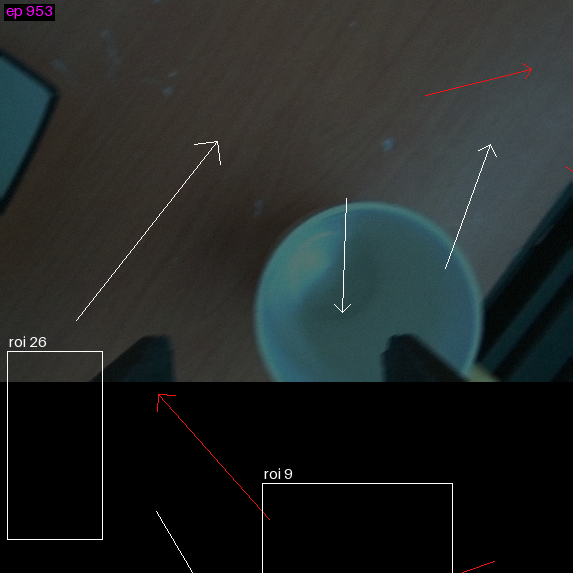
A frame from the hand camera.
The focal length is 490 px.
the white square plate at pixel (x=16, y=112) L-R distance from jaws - left: 0.13 metres
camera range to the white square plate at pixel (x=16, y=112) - 0.25 metres
